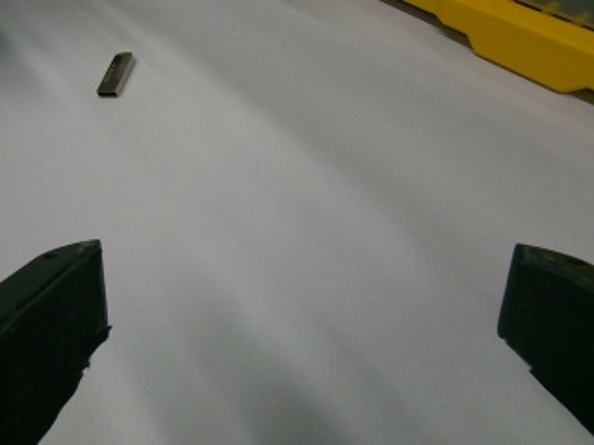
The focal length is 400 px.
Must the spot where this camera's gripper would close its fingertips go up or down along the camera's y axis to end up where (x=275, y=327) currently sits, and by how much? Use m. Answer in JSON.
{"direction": "down", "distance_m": 0.032}

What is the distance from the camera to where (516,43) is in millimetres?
214

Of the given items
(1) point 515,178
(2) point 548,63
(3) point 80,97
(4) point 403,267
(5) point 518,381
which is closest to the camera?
(5) point 518,381

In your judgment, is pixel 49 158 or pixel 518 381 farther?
pixel 49 158

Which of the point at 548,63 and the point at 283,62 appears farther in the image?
the point at 283,62

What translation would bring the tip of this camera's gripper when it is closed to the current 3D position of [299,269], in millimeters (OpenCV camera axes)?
(2, 12, 50)

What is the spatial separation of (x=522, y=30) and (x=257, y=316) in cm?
19.0

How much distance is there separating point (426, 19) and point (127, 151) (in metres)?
0.198

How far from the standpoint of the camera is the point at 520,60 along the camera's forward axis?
8.56 inches

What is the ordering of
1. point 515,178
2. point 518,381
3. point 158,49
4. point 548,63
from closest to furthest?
point 518,381 < point 515,178 < point 548,63 < point 158,49

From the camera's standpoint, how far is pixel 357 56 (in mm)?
239

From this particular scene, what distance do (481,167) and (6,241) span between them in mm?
219

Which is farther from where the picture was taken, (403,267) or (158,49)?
(158,49)

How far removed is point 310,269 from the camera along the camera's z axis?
163 mm

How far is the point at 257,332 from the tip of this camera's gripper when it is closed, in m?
0.051

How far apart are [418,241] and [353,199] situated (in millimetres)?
33

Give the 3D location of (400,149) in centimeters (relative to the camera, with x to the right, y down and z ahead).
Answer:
(4.8, -3.5, 19.7)

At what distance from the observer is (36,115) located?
221mm

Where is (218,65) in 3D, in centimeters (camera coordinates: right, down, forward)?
(-4.8, -9.5, 24.1)

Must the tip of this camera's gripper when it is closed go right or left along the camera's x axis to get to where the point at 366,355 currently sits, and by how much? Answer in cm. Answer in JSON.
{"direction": "right", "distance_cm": 2.5}

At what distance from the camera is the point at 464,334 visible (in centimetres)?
14.7

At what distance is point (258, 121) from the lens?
21.2 centimetres

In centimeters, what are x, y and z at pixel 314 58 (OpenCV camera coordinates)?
(1.0, -9.7, 24.0)

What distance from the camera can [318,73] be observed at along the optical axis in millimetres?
232

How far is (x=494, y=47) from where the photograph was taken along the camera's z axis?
0.732 feet

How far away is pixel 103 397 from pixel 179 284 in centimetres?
4.8
